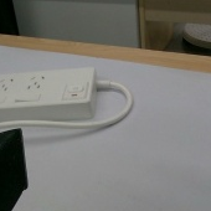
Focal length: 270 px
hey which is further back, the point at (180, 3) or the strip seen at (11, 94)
point at (180, 3)
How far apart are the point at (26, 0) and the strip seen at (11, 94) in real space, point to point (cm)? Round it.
148
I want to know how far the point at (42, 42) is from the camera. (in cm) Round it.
61
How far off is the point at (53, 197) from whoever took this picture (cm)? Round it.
23
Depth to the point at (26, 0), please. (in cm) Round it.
165
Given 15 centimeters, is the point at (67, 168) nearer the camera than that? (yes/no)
No
